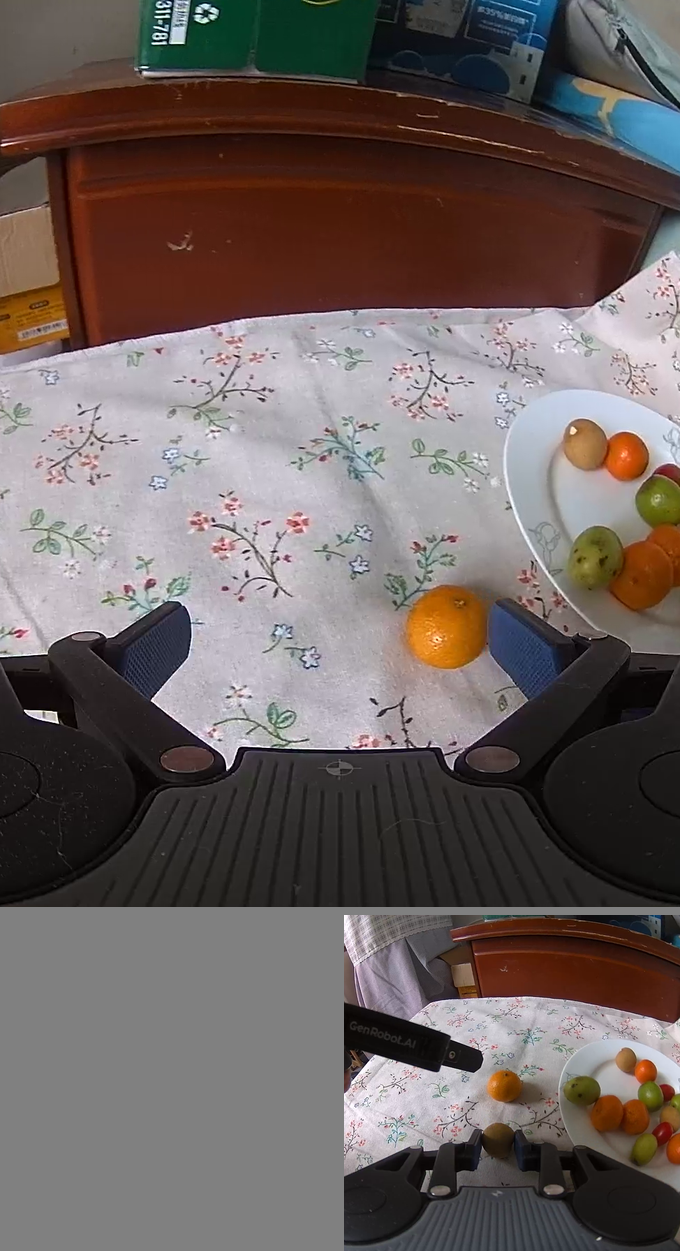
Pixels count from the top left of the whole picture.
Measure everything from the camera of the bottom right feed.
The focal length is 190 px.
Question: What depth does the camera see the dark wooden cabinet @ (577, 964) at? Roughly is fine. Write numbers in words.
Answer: Twenty-seven centimetres.

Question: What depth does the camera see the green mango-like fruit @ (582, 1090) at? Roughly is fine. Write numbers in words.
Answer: Sixteen centimetres.

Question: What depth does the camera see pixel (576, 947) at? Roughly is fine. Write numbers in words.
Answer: Twenty-four centimetres.

